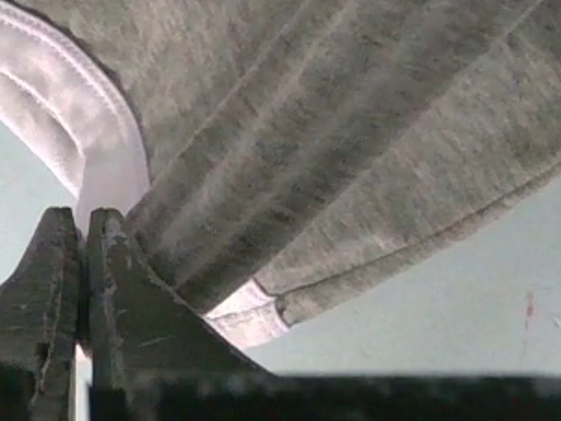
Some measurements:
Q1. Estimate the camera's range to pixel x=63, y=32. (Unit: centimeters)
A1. 18.8

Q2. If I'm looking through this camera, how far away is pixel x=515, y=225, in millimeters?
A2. 187

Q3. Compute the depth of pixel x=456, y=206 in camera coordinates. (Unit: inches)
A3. 7.2

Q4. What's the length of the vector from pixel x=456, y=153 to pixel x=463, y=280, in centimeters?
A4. 3.2

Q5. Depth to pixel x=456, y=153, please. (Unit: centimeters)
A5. 17.8

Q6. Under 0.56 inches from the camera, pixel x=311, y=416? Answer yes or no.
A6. no

